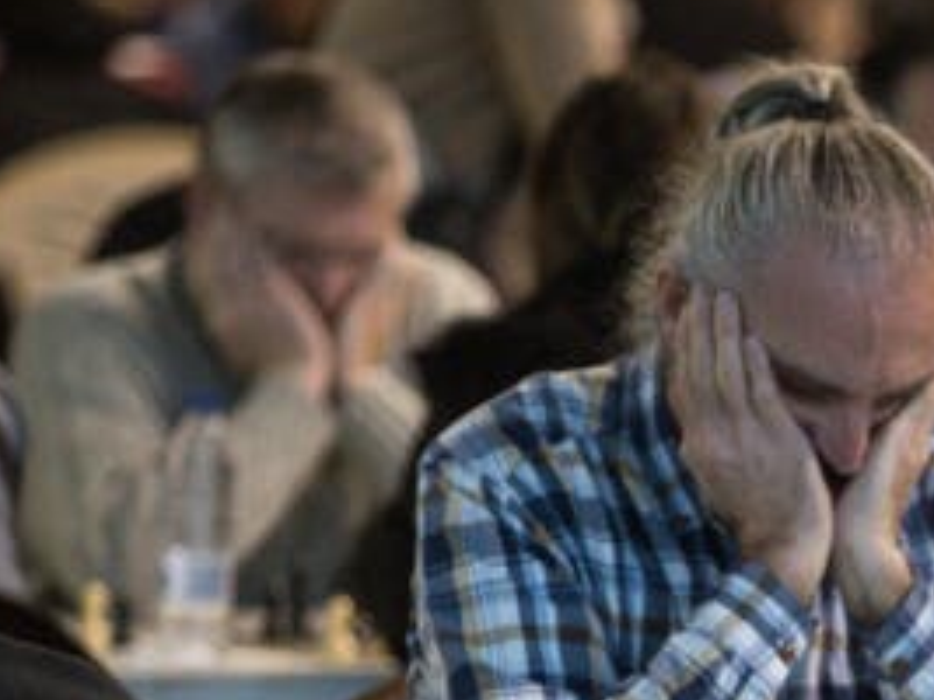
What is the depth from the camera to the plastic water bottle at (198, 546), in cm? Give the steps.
Edges: (201, 411), (190, 650)
True size across the line of sight ~ 29.8 cm
Size in the image = sqrt((201 - 190)**2 + (650 - 411)**2) = 239 px
Focal length ~ 10480 px
Distance = focal length * true size / size in the image = 10480 * 29.8 / 239 = 1306.7 cm
